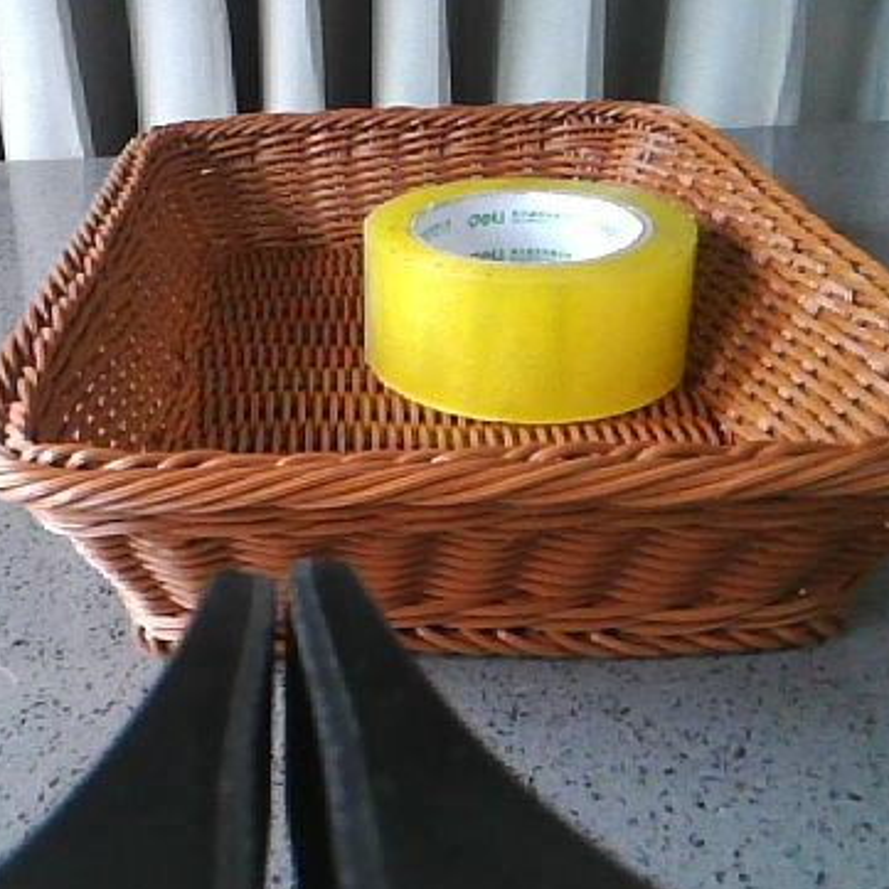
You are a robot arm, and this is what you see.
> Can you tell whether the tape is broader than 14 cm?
No
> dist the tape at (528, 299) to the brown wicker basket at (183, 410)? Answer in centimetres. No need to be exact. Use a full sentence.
Going straight from the tape at (528, 299) to the brown wicker basket at (183, 410) covers 12 cm.
